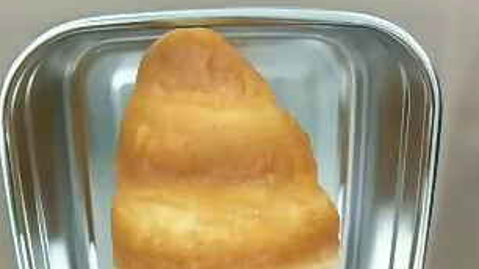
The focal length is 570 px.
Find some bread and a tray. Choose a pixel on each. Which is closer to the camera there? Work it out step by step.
Bread: at (223, 219), depth ≈ 11.5 cm
Tray: at (356, 80), depth ≈ 20.6 cm
Depths: 11.5 < 20.6
Closer to the camera: bread
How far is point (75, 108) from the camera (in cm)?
20.3
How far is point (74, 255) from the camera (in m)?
0.21
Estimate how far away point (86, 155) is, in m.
0.21
